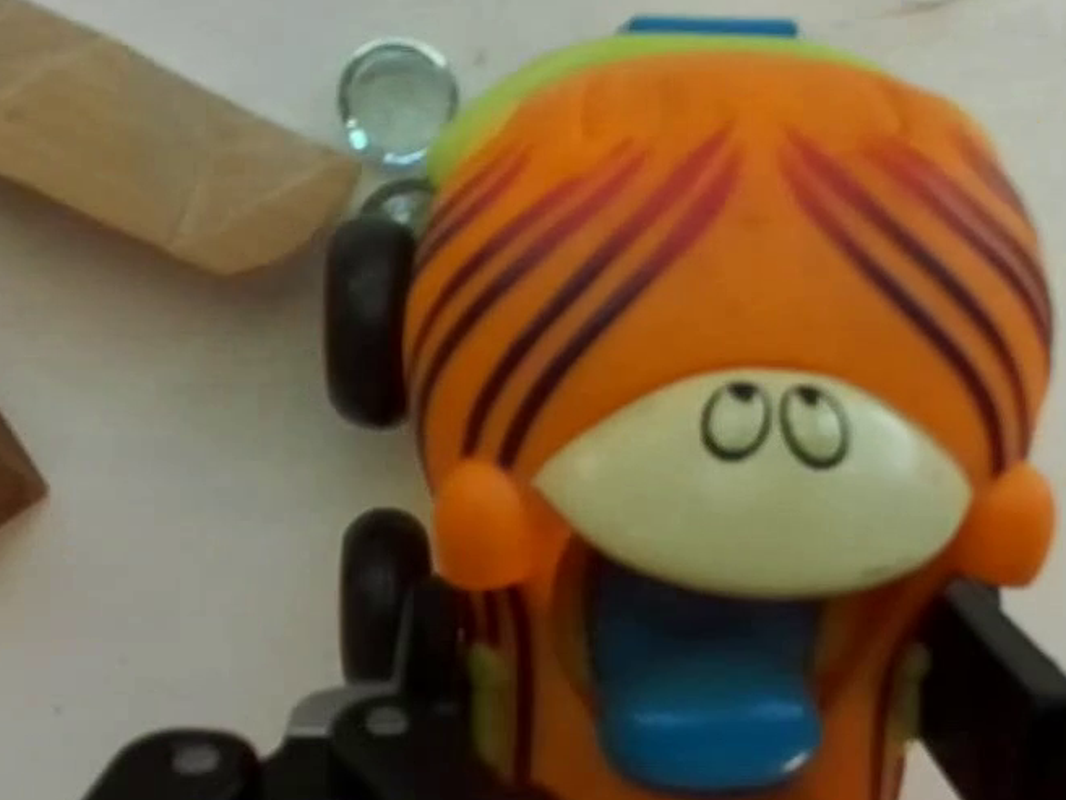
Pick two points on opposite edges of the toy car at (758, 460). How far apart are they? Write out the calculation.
True size ≈ 6.9 cm
Edge pixels: (422, 460), (1026, 460)
Size in pixels = 1026 − 422 = 604 px
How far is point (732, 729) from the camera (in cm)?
13.7
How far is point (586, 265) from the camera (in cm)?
12.4
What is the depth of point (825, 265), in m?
0.122
